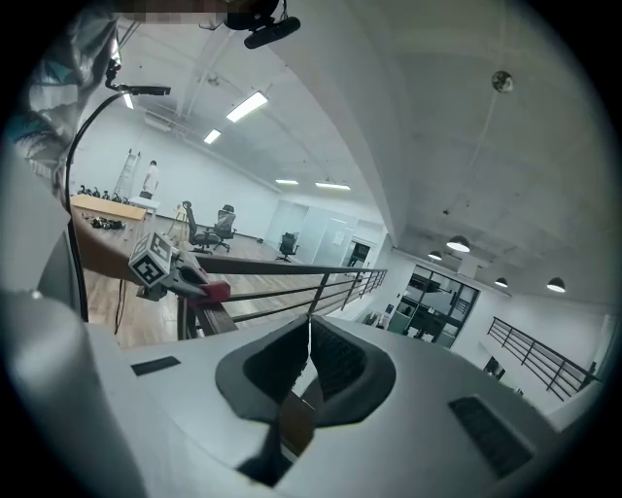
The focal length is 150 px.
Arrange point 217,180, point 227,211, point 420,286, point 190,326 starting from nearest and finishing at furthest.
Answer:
1. point 190,326
2. point 227,211
3. point 217,180
4. point 420,286

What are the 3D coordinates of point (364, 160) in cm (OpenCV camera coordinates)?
(54.1, -86.4, 131.4)

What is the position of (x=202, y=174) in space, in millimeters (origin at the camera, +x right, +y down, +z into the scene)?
(-4054, -2692, 4441)

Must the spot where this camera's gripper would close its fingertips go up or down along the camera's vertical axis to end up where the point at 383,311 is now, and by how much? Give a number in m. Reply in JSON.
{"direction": "down", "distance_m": 3.184}

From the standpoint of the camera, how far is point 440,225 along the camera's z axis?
14.133 ft

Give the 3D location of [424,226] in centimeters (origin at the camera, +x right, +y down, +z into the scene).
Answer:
(462.0, -83.9, 513.4)

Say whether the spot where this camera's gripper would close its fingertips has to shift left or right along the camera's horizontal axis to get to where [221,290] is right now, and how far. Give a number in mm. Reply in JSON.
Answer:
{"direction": "left", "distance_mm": 219}

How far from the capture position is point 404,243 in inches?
249.30

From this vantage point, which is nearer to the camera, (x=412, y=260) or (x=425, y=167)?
(x=425, y=167)

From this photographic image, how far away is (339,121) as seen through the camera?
0.907m

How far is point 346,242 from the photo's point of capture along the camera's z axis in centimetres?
493.9

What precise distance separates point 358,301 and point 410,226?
4.671 metres

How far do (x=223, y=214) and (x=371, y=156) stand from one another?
13.088ft

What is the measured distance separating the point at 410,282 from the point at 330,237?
15.655 feet

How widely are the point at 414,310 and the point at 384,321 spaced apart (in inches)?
63.68

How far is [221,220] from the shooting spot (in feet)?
12.174

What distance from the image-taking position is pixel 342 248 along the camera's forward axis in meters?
4.988

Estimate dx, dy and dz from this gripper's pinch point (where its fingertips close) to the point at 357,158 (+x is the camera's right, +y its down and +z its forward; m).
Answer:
(0.469, -0.946, 1.212)

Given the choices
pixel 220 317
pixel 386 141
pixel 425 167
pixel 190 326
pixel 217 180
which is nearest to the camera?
pixel 220 317

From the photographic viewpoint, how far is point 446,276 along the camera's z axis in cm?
546.9

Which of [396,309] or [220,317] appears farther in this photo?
[396,309]

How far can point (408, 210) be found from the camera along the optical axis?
4.718m

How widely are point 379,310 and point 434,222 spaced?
189.17 inches

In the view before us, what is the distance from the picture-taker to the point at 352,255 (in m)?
8.428

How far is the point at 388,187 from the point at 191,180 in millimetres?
6127

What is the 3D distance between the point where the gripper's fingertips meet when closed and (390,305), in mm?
7958

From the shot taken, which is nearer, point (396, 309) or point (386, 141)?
point (386, 141)
